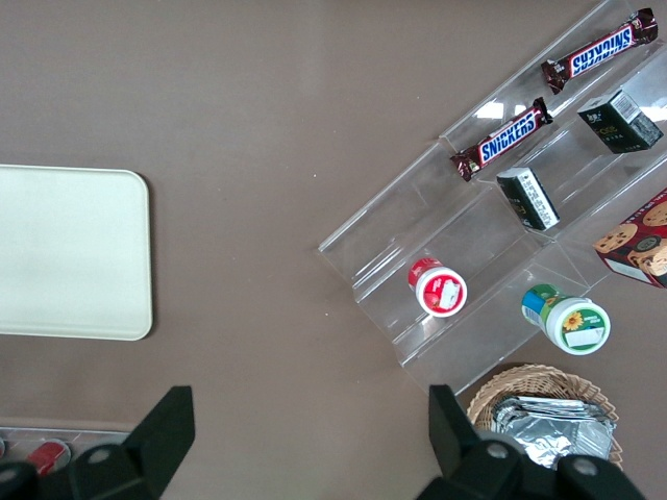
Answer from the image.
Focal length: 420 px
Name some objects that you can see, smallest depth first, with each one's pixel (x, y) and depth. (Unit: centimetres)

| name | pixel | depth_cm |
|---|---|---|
| red white container | [439, 290] | 41.1 |
| small black box | [527, 198] | 43.7 |
| chocolate bar | [474, 158] | 52.0 |
| clear plastic shelf | [471, 228] | 60.1 |
| wicker basket | [541, 380] | 61.6 |

